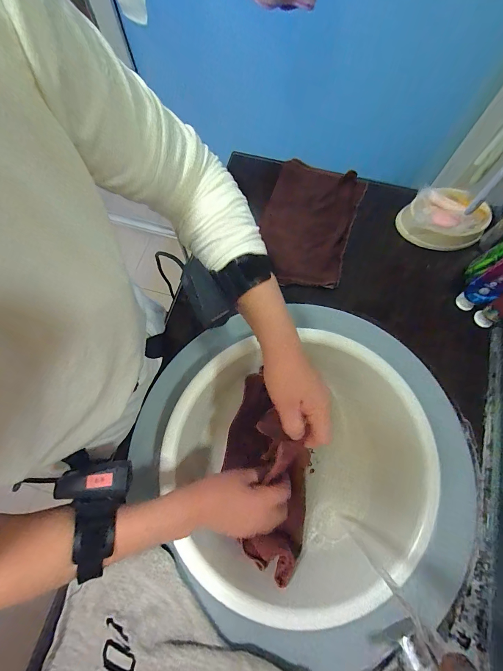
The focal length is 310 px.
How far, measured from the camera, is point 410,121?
865 mm

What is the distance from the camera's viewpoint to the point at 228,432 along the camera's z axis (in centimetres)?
51.9

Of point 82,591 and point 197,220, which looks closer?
point 197,220

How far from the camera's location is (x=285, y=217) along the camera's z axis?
578 mm

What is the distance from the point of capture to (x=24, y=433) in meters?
0.24

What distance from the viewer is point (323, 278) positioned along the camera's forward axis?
1.743ft

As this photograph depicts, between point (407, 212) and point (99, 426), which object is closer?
point (99, 426)

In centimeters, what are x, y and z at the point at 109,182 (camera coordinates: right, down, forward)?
(-11.5, -12.4, 24.7)

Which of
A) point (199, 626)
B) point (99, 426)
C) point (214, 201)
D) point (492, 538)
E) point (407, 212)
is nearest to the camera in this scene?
point (214, 201)

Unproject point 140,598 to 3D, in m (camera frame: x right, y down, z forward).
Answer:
(-0.140, 0.332, 0.386)

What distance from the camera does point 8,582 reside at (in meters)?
0.26

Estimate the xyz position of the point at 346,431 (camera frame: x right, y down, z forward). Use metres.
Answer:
(0.167, 0.169, 0.537)

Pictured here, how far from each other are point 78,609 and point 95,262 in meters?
0.46

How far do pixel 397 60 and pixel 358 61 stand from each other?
4.07 inches

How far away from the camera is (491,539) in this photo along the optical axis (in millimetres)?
416

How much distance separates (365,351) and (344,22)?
30.82 inches

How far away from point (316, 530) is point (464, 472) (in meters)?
0.24

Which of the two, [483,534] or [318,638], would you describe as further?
[483,534]

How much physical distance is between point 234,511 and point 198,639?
0.17m

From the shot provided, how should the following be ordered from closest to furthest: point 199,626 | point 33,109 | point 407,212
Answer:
1. point 33,109
2. point 199,626
3. point 407,212

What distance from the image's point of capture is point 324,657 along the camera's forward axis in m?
0.38

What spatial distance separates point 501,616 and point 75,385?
543mm

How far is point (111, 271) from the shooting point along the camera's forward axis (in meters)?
0.26
